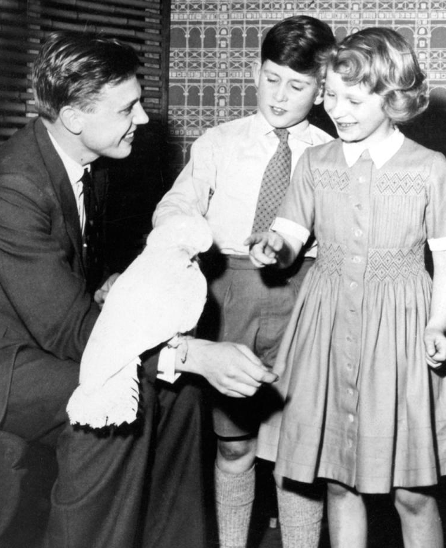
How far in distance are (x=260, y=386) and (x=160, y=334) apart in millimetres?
255

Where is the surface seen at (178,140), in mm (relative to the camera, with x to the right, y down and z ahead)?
(-205, -614, 4026)

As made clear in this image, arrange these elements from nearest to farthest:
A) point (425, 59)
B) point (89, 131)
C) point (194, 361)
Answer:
point (194, 361)
point (89, 131)
point (425, 59)

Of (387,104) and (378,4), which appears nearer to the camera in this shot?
(387,104)

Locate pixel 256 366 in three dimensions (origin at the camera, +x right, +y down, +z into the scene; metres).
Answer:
(0.07, 0.20, 1.88)

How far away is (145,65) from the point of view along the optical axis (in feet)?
12.8

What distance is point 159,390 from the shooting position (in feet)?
7.08

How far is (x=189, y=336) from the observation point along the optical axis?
6.63 ft

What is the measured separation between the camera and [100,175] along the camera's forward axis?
106 inches

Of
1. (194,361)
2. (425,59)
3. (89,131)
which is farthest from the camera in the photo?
(425,59)

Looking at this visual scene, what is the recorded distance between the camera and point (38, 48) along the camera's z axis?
3.20m

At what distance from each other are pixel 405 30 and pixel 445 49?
19 centimetres

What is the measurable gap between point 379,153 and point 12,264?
94 cm

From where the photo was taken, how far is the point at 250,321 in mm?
2497

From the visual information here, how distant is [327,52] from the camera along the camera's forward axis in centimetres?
246

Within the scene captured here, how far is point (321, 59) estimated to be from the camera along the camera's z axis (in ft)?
8.04

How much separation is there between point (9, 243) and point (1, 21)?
4.18ft

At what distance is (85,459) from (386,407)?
0.72 meters

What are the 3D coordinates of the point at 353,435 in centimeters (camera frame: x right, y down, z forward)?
(32, 40, 215)

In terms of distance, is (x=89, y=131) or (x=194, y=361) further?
(x=89, y=131)

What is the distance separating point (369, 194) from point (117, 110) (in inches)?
28.8

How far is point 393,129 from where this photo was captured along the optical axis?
86.9 inches

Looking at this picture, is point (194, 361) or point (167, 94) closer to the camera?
point (194, 361)
